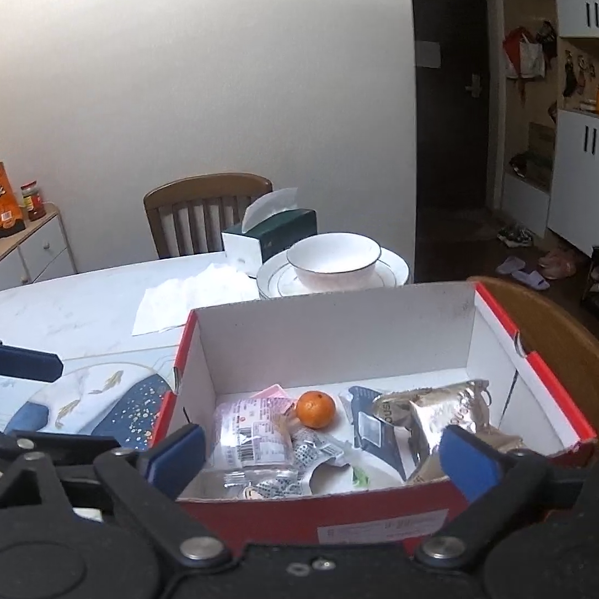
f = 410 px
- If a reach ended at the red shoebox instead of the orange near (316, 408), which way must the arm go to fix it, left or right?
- Left
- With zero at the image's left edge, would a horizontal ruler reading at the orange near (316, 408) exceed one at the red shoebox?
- No
